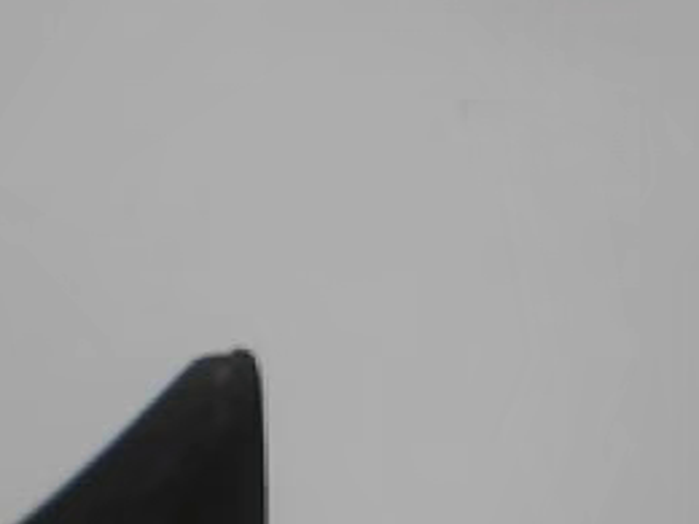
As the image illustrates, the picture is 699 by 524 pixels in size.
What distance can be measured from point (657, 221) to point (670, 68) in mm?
68

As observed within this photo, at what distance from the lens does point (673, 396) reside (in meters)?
0.38

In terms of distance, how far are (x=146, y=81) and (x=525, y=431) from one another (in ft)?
0.60

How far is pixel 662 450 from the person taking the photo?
0.37 meters

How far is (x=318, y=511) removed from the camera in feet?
1.21

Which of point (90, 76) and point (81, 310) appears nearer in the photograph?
point (81, 310)

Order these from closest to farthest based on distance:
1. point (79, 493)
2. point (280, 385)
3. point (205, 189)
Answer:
1. point (79, 493)
2. point (280, 385)
3. point (205, 189)

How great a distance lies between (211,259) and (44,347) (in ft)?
0.18

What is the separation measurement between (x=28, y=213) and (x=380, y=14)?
0.462 ft

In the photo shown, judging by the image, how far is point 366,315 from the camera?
0.40 metres

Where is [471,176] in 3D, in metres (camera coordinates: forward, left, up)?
(0.430, -0.040, 0.028)

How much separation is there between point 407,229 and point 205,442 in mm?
319

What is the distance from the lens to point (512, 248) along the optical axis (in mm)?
413

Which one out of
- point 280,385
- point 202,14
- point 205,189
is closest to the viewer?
point 280,385

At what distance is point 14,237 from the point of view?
42.7 centimetres

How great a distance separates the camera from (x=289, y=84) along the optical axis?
0.46m

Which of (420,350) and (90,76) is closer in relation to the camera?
(420,350)

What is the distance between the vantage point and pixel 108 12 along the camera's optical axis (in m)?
0.48

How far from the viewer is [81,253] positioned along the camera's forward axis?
0.42 m

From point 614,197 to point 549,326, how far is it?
0.05 m

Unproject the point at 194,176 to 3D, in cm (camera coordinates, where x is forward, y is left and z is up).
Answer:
(43.6, 5.0, 2.8)

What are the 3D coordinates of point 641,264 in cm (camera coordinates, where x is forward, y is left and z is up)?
(40.8, -9.0, -0.1)
